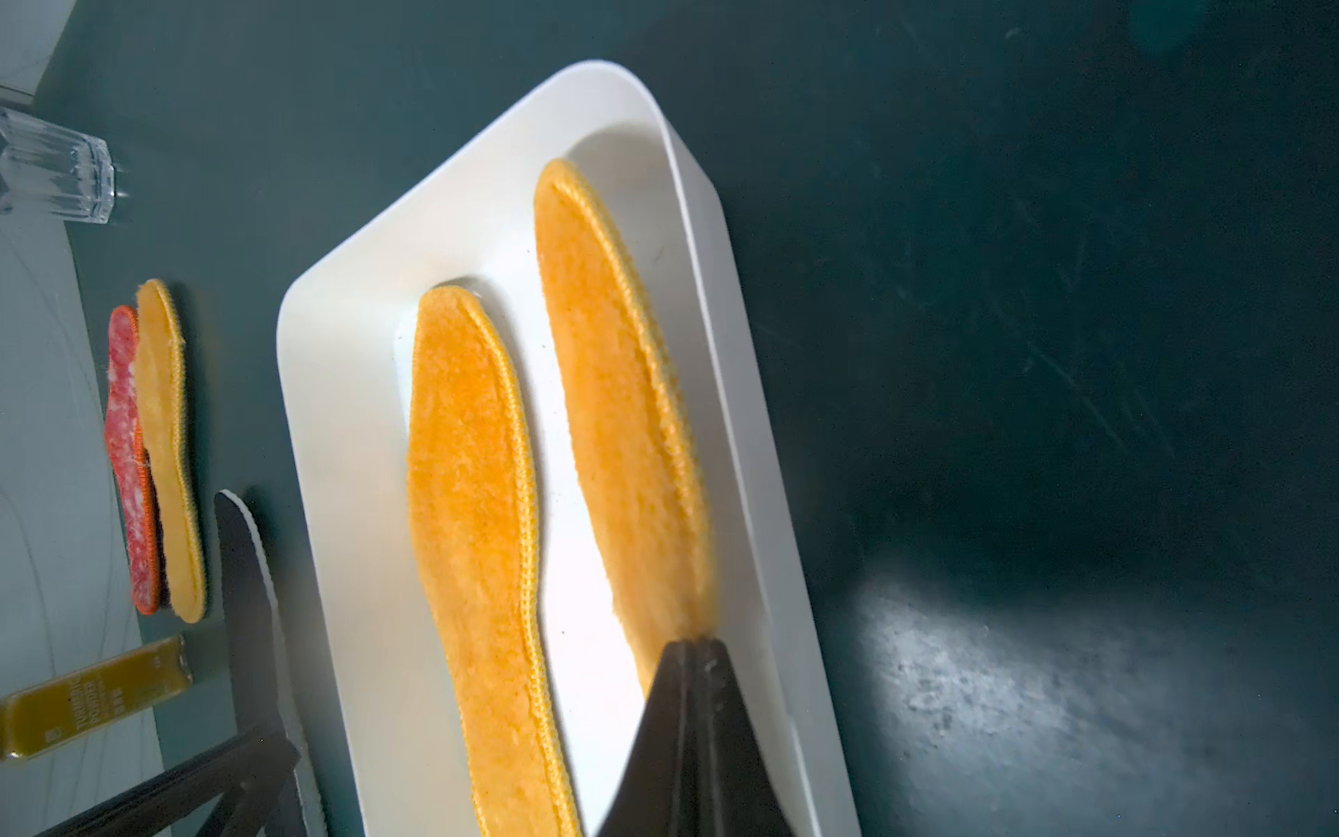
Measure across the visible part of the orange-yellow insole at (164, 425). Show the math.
Real size ≈ 23.8 cm
Edges: (152, 280), (182, 618)
Size in pixels = sqrt((182 - 152)^2 + (618 - 280)^2) = 339 px
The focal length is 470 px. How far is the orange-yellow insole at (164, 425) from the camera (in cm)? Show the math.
Distance = focal length * real size / size in pixels = 470 * 23.8 / 339 = 33.0 cm
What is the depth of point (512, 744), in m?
0.18
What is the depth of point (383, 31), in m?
0.21
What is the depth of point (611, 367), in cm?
11.1
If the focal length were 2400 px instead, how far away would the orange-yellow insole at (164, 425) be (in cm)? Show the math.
Distance = focal length * real size / size in pixels = 2400 * 23.8 / 339 = 168.5 cm
